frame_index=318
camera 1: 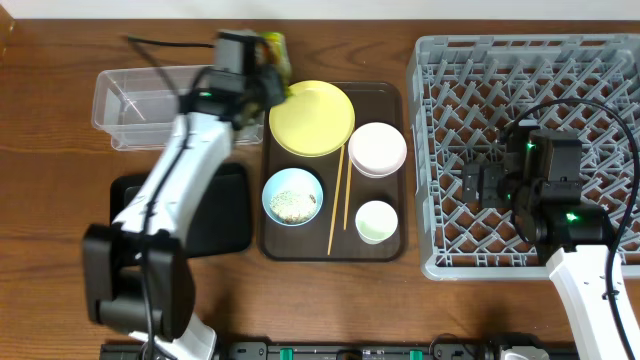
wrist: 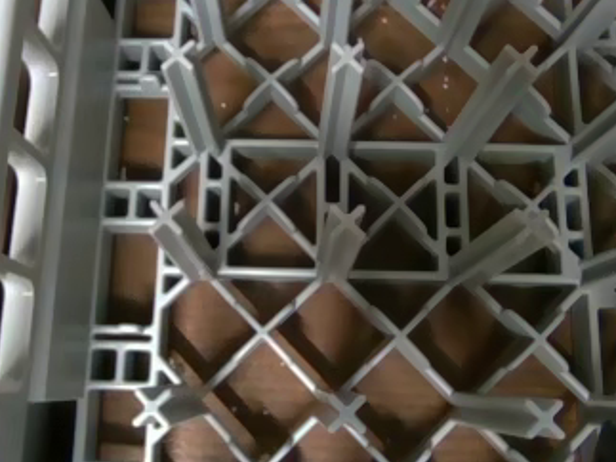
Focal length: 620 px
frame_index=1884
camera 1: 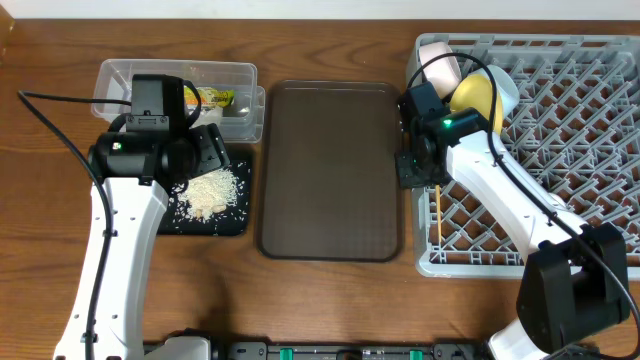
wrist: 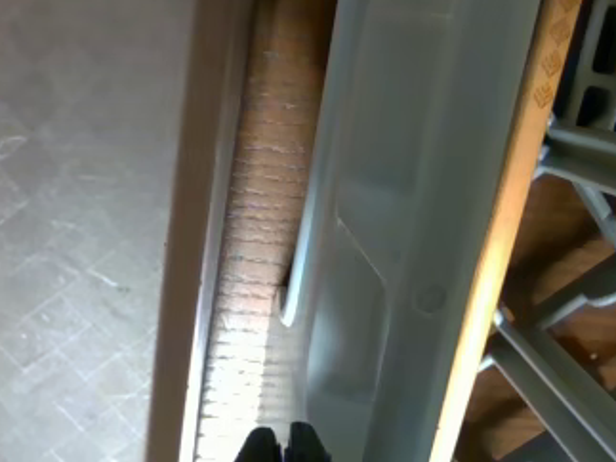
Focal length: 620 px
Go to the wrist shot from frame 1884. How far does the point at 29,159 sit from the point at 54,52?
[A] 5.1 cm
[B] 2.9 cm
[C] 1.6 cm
B
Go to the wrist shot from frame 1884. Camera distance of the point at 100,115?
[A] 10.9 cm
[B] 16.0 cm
B
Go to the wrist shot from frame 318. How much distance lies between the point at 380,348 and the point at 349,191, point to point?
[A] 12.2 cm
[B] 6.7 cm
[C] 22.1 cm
B
